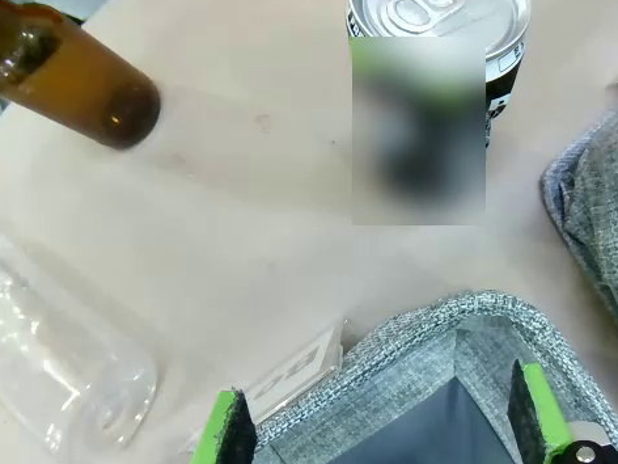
- Which one is more distant from the lens: the point at (41, 279) or the point at (579, 336)?
- the point at (41, 279)
- Need depth of the point at (11, 199) from the camera.
- 32.4 cm
- Estimate depth: the point at (59, 38).
- 20.2 cm
- Need depth of the point at (135, 299) from the camera.
- 28.0 cm
- What is the true 3D distance from the point at (579, 336) to the point at (143, 11)?
- 35.9 cm
